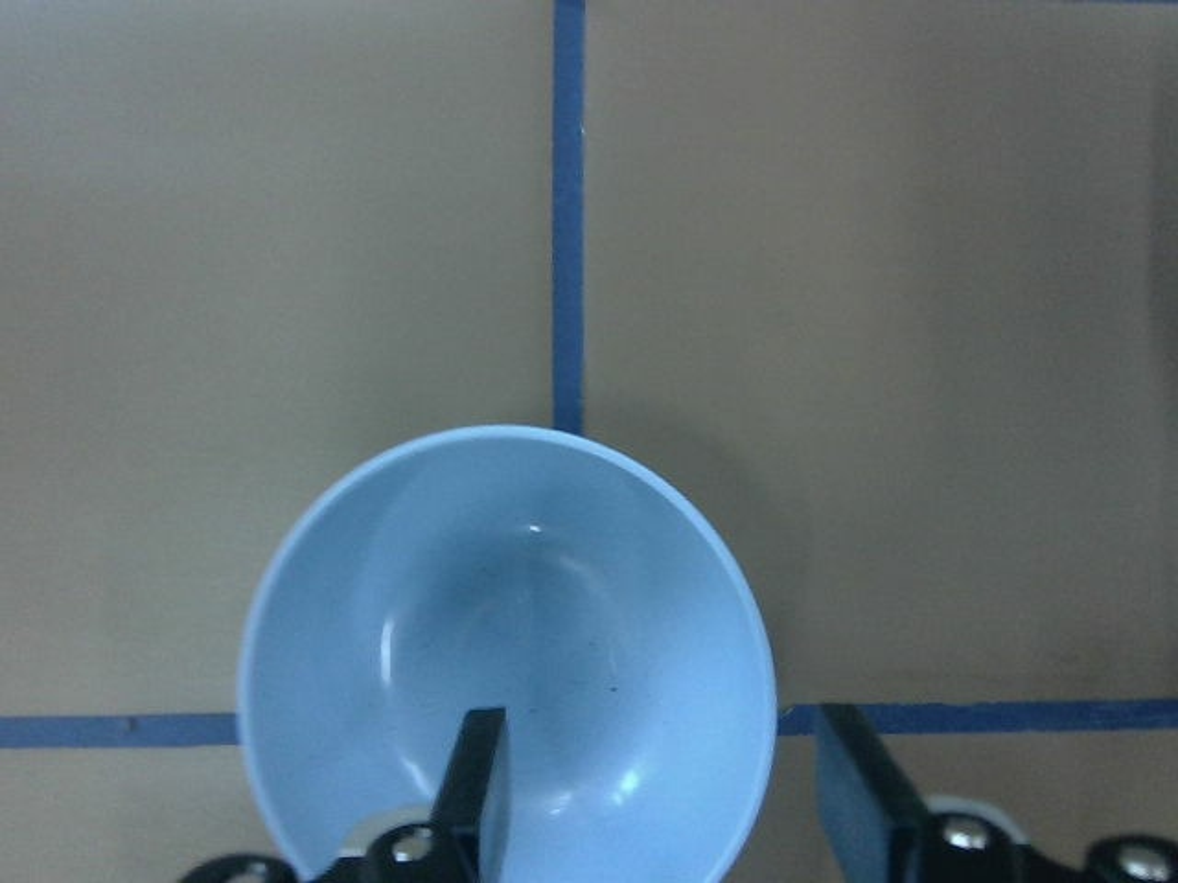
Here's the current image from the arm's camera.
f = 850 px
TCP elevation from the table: 108mm
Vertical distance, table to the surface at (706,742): 34mm
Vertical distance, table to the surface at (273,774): 53mm
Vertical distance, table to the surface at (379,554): 29mm
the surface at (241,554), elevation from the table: 0mm
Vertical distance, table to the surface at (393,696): 16mm
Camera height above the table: 268mm
